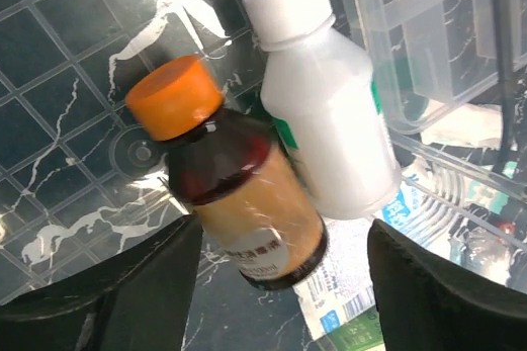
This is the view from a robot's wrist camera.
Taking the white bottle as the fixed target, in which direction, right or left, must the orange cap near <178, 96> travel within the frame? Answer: right
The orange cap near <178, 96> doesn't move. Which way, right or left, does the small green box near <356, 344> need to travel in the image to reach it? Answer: left
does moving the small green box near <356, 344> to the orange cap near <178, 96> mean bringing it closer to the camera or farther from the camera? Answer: closer
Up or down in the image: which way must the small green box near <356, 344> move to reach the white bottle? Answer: up
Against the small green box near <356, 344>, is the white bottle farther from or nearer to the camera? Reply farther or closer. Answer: closer
